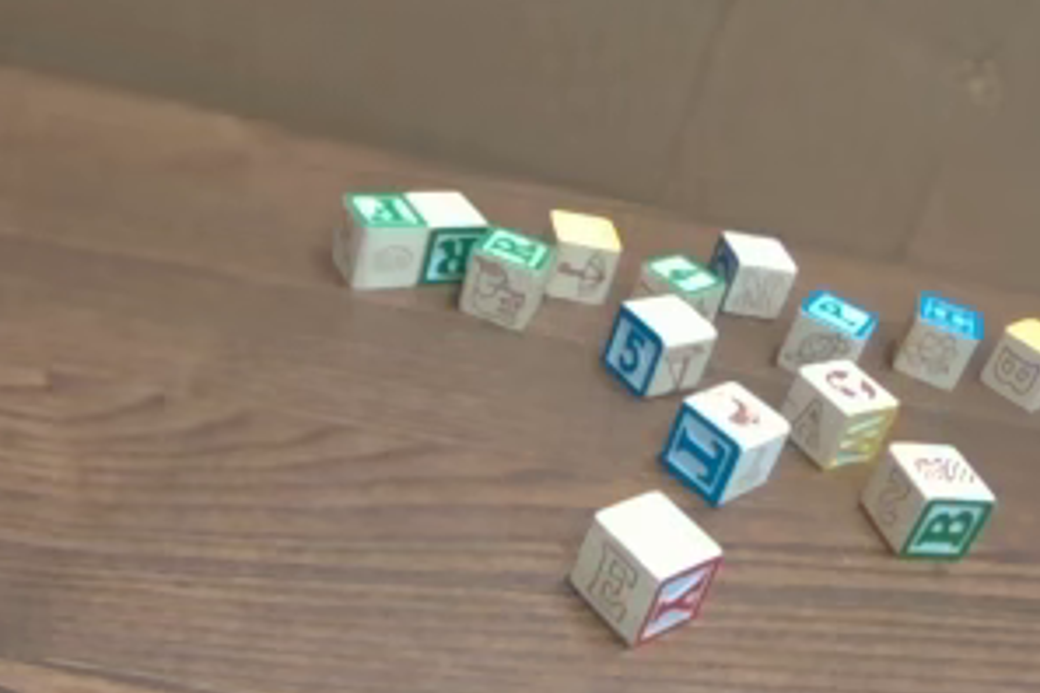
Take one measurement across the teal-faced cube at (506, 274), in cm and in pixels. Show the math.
Physical size ≈ 3.7 cm
Edges: (492, 319), (520, 236)
Apparent size = √((520 − 492)² + (319 − 236)²) = 88 px
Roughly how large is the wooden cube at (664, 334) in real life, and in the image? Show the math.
Physical size ≈ 4.2 cm
Edges: (640, 394), (678, 300)
Apparent size = √((678 − 640)² + (394 − 300)²) = 101 px
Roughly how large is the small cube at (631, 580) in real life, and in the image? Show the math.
Physical size ≈ 3.9 cm
Edges: (600, 612), (689, 523)
Apparent size = √((689 − 600)² + (612 − 523)²) = 126 px
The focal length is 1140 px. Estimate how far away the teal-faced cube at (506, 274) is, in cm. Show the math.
Depth = focal length × physical size ÷ apparent size = 1140 × 3.7 ÷ 88 = 47.9 cm
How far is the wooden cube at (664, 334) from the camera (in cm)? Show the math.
Depth = focal length × physical size ÷ apparent size = 1140 × 4.2 ÷ 101 = 47.4 cm
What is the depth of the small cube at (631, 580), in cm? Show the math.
Depth = focal length × physical size ÷ apparent size = 1140 × 3.9 ÷ 126 = 35.3 cm
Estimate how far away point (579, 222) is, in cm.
52.8
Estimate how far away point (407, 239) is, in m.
0.487
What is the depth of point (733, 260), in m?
0.543
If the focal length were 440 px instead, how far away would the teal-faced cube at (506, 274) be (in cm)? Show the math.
Depth = focal length × physical size ÷ apparent size = 440 × 3.7 ÷ 88 = 18.5 cm
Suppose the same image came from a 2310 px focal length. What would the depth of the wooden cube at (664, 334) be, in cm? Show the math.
Depth = focal length × physical size ÷ apparent size = 2310 × 4.2 ÷ 101 = 96.1 cm
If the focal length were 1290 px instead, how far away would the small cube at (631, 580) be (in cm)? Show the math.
Depth = focal length × physical size ÷ apparent size = 1290 × 3.9 ÷ 126 = 39.9 cm
